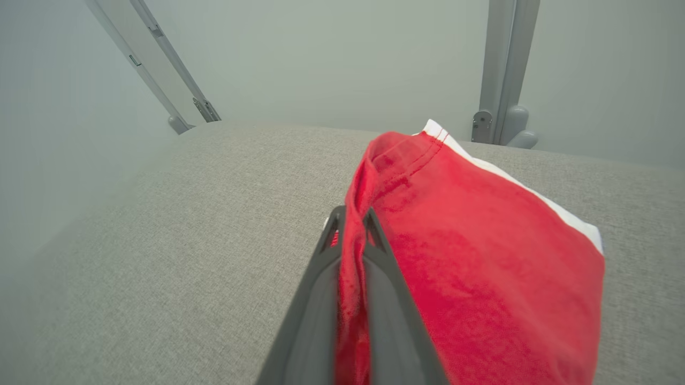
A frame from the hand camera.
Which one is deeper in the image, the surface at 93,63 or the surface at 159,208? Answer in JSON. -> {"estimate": "surface at 93,63"}
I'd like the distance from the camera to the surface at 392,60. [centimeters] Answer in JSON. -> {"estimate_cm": 55.5}
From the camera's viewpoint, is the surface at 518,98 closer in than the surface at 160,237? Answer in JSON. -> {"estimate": false}
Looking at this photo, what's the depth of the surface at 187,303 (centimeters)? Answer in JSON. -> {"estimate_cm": 23.0}
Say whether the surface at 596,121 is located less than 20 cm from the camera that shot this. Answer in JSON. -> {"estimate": false}
